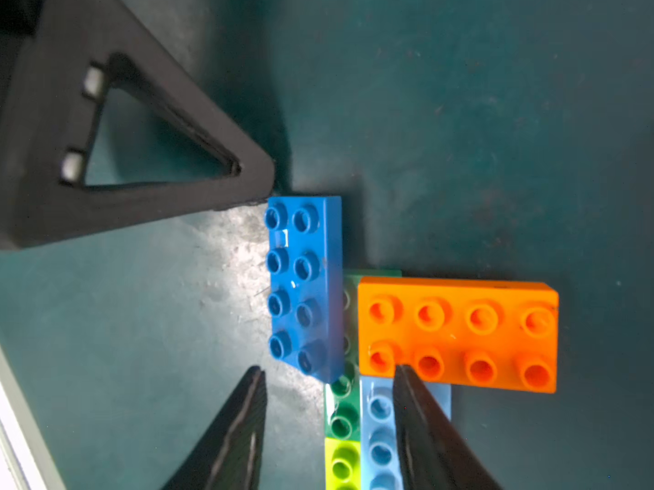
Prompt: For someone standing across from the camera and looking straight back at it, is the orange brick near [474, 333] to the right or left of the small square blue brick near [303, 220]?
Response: left

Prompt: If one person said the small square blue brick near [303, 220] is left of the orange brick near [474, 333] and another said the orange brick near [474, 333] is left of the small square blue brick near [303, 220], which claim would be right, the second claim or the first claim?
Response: the first claim

